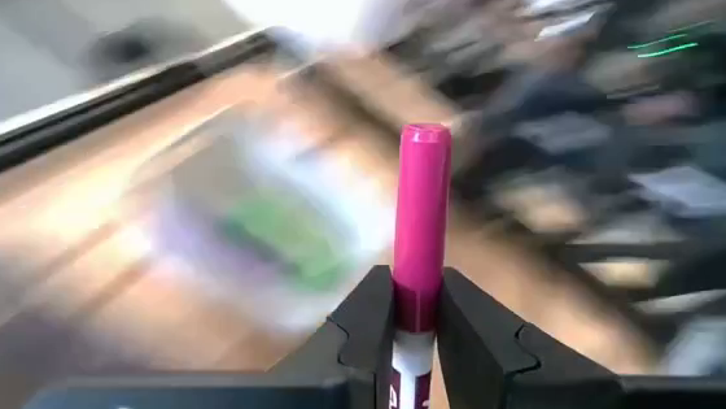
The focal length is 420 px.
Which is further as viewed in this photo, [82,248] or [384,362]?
[82,248]

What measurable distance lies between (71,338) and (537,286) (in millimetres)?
551

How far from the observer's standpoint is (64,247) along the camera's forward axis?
344 millimetres

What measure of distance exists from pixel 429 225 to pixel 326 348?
38 mm

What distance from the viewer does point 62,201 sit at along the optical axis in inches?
14.43

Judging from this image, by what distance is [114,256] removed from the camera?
0.357 meters

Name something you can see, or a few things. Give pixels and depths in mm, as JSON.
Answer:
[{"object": "pink marker", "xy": [420, 220], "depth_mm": 90}]

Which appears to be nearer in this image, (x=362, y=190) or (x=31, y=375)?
(x=31, y=375)

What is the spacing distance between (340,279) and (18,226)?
27.4cm

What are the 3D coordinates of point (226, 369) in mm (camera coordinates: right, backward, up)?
(-111, -340, -134)

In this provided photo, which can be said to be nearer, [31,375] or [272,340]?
[31,375]

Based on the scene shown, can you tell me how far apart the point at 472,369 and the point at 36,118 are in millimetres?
466

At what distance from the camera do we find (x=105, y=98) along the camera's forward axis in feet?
1.454

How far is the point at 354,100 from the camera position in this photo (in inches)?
26.08

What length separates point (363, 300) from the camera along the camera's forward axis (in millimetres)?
83

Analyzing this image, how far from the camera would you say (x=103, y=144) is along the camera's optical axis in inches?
16.55

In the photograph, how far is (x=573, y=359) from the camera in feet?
0.200

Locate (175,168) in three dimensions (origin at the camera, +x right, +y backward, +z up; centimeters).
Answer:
(-18.9, -43.4, 3.6)
